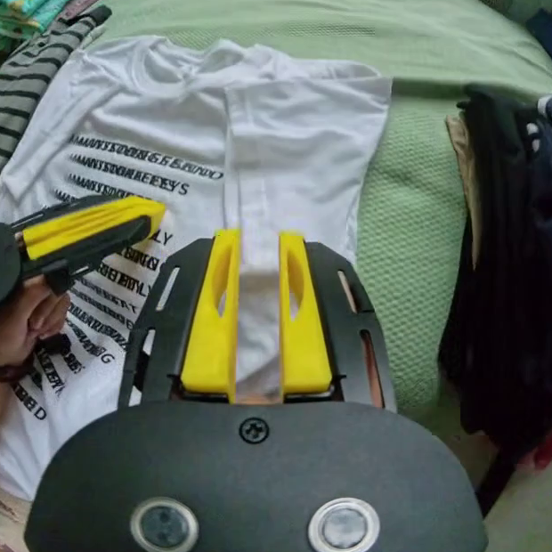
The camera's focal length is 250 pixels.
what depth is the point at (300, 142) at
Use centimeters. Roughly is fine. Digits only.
23
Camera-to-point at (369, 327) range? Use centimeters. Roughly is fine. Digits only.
8
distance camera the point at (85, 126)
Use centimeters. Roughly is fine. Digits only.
23
